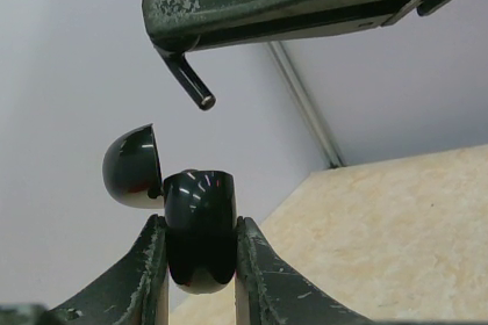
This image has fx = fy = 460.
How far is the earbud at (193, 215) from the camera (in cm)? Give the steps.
Physical size: about 4.9 cm
Opposite edges: (131, 132), (234, 270)
Size in the image = sqrt((234 - 131)^2 + (270 - 132)^2) = 172 px
Depth = focal length * physical size / size in the image = 460 * 4.9 / 172 = 13.1 cm
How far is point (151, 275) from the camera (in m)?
0.100
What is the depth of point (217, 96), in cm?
88.3
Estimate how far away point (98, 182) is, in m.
0.726
